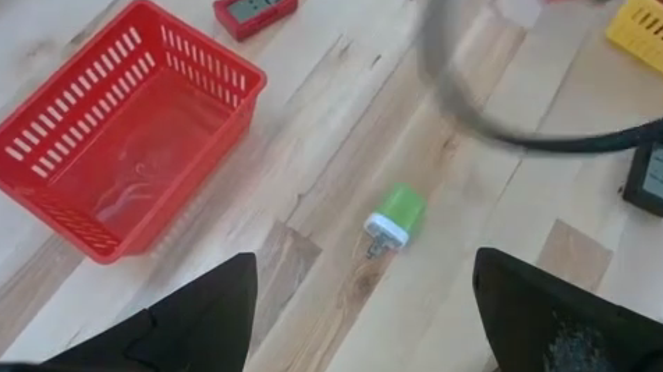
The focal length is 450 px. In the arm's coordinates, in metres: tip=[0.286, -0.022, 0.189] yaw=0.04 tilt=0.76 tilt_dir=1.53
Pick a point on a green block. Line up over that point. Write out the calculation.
Green block: pixel (394, 216)
Where the gripper would land: (326, 343)
Gap right in the image ≈ 0.043 m
Gap up in the image ≈ 0.077 m
Image right, in the arm's axes = (cos(yaw), sin(yaw)) = (cos(0.04), sin(0.04)) = (0.999, 0.040)
Image up, in the arm's axes = (-sin(yaw), cos(yaw)) = (-0.040, 0.999)
Move = gap right × image right + gap up × image up = 0.043 × (0.999, 0.040) + 0.077 × (-0.040, 0.999) = (0.040, 0.079) m
Target = tip + move = (0.286, -0.022) + (0.040, 0.079) = (0.326, 0.057) m
Length of the move = √(0.040² + 0.079²) = 0.089 m
Lined up already (within 0.02 m)? 0.089 ≥ 0.02, so no
